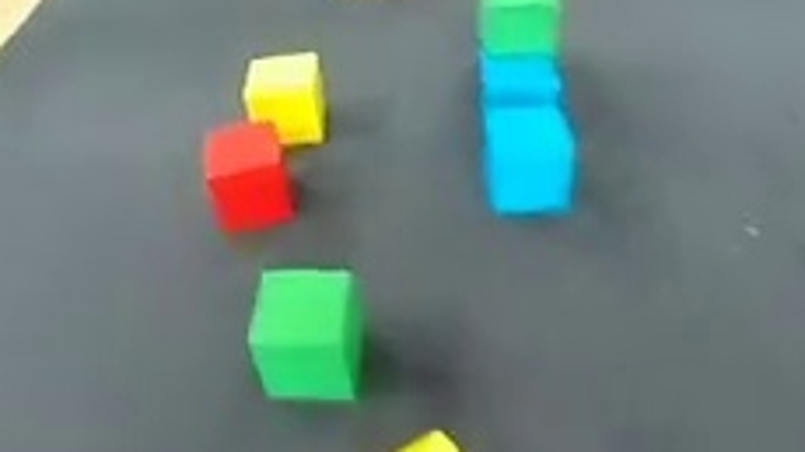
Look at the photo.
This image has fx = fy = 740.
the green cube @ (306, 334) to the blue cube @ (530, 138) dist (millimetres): 120
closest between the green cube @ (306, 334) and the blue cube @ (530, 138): green cube
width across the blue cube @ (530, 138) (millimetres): 34
